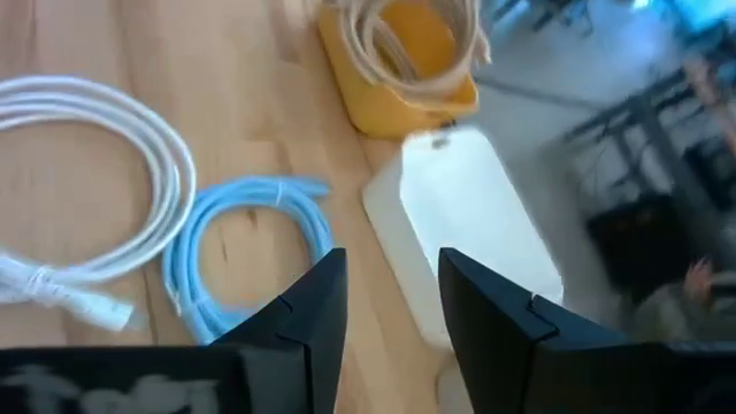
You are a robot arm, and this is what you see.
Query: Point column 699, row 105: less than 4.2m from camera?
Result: Yes.
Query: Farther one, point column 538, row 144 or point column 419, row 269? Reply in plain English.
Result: Between point column 538, row 144 and point column 419, row 269, the more distant from the lens is point column 538, row 144.
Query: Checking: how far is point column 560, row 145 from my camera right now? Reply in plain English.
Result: From where the picture was taken, point column 560, row 145 is about 2.63m away.
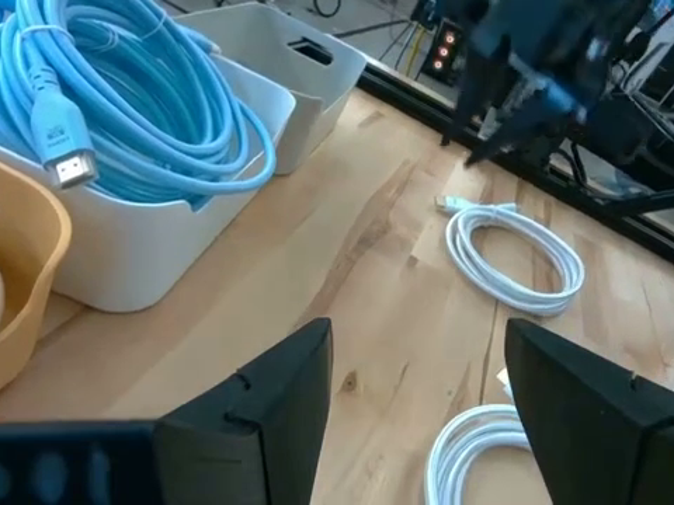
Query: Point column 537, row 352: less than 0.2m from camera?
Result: Yes.
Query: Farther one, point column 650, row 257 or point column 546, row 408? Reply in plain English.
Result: Between point column 650, row 257 and point column 546, row 408, the more distant from the lens is point column 650, row 257.
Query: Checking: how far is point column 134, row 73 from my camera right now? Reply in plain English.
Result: From where the picture was taken, point column 134, row 73 is about 0.30m away.
